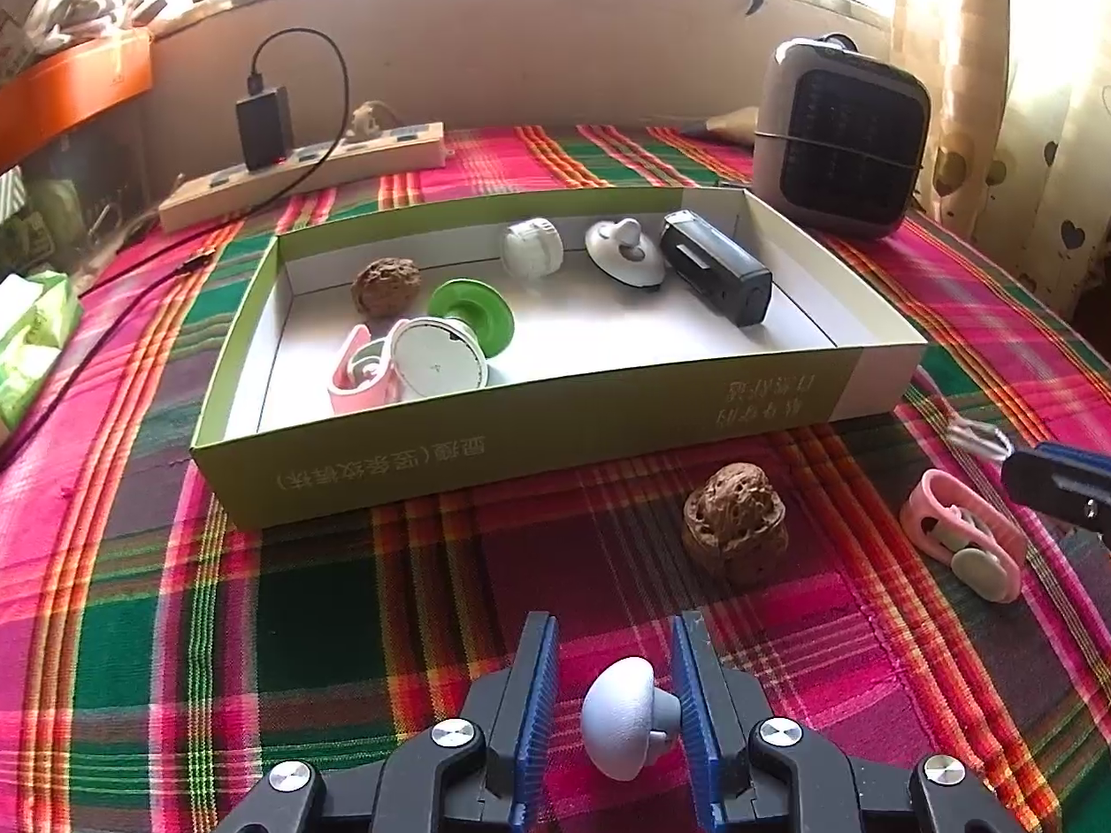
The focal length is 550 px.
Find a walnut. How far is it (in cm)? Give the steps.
Pixel: (734, 522)
Endpoints: (706, 481), (767, 577)
Span in the image = √((767 - 706)² + (577 - 481)²) = 114 px
Physical span ≈ 2.9 cm
Distance from the camera = focal length · physical span / span in the image = 550 · 2.9 / 114 = 14.0 cm
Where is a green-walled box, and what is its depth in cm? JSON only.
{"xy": [524, 438], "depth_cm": 14.7}
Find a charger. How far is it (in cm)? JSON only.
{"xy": [263, 127], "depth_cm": 29.5}
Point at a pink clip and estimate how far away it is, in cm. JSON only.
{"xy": [962, 535], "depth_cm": 14.2}
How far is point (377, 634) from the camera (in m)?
0.13
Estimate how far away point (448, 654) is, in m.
0.12
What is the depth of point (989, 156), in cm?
37.4
